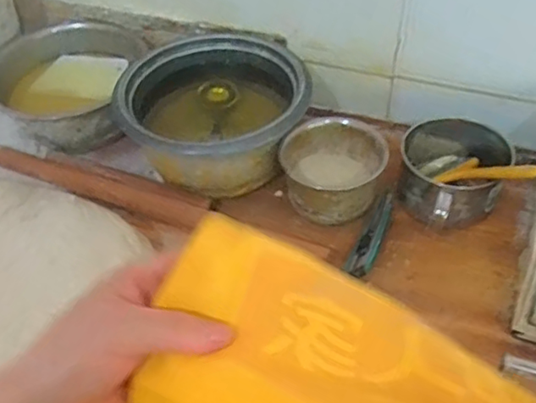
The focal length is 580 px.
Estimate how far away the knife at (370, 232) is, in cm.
70.8
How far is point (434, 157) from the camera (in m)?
0.679
